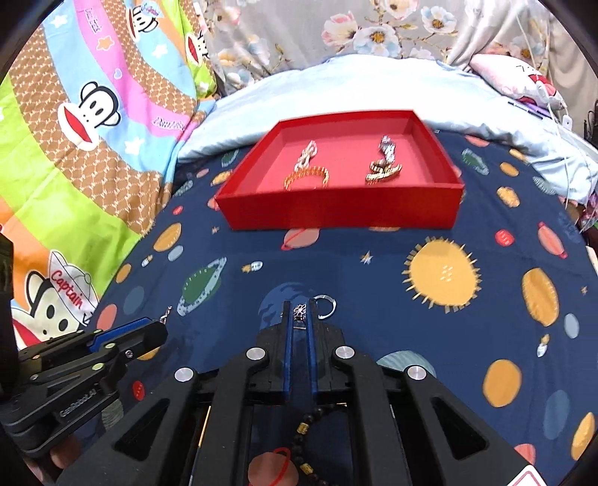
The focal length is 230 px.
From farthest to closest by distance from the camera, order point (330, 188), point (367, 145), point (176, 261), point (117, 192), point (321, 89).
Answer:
point (321, 89)
point (117, 192)
point (367, 145)
point (176, 261)
point (330, 188)

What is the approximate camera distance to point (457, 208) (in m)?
0.167

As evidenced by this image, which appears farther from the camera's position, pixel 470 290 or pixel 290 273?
pixel 290 273

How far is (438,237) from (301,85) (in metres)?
0.776

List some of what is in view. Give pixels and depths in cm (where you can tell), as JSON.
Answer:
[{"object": "silver charm", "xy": [300, 312]}, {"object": "red box", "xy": [338, 213], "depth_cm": 20.9}]

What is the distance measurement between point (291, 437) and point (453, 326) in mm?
136

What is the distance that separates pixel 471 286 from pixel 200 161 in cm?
53.5

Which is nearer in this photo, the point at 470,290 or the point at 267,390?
the point at 267,390

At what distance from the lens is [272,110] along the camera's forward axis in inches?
18.80

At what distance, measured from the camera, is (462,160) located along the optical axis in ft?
0.843

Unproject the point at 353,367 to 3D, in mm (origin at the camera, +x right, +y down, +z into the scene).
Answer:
(19, 40, 72)

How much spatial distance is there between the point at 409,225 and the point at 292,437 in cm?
19.9

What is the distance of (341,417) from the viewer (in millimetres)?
119

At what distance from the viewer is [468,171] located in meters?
0.239

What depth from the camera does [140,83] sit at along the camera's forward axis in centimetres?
45.0

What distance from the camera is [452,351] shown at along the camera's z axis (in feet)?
0.408

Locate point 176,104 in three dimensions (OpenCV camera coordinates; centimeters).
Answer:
(-39.4, -46.8, 55.0)

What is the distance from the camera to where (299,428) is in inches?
4.58
